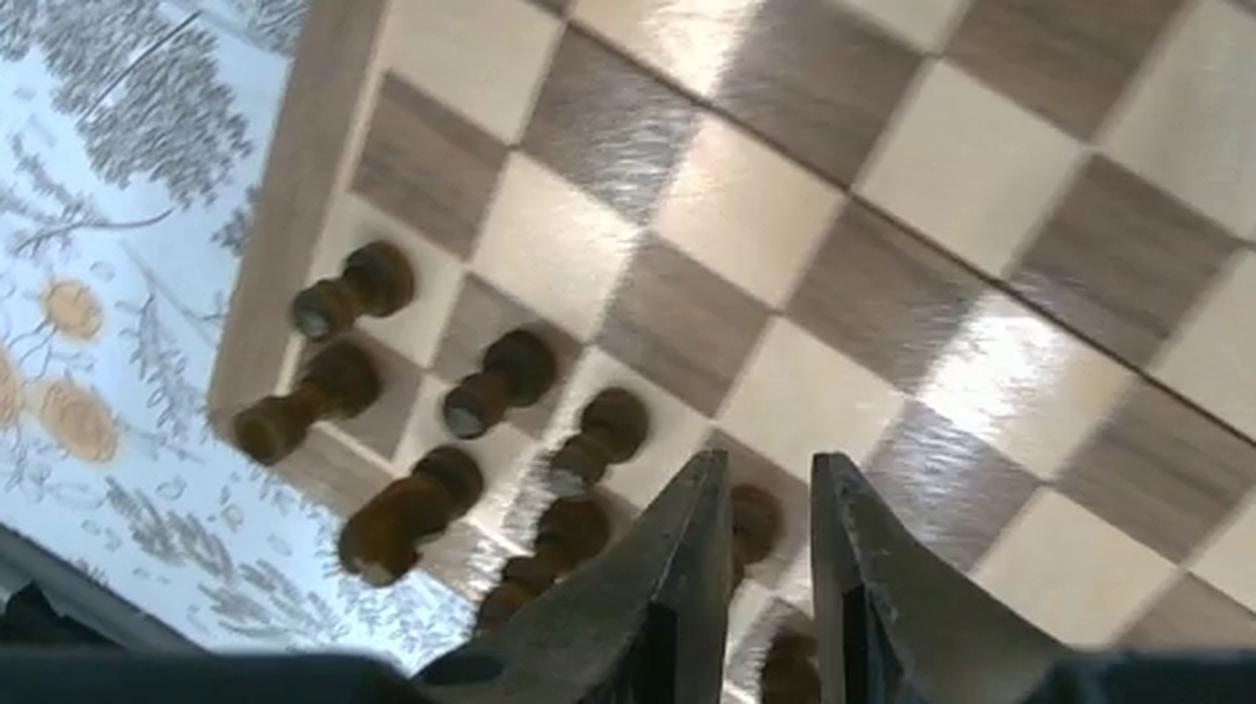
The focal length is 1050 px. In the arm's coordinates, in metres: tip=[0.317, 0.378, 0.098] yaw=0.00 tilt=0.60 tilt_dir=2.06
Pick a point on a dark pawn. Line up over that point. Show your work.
Dark pawn: pixel (377, 281)
Where the gripper would land: (859, 347)
Offset right in the image ≈ -0.100 m
Offset up in the image ≈ 0.009 m
Image right, in the arm's axes = (cos(yaw), sin(yaw)) = (cos(0.00), sin(0.00)) = (1.000, 0.000)
Image up, in the arm's axes = (-sin(yaw), cos(yaw)) = (0.000, 1.000)
Move = offset right · image right + offset up · image up = -0.100 · (1.000, 0.000) + 0.009 · (0.000, 1.000) = (-0.100, 0.009) m
Goal = tip + move = (0.317, 0.378) + (-0.100, 0.009) = (0.217, 0.387) m
Length of the move = √((-0.100)² + 0.009²) = 0.100 m
Lined up already (within 0.02 m)? 0.100 ≥ 0.02, so no
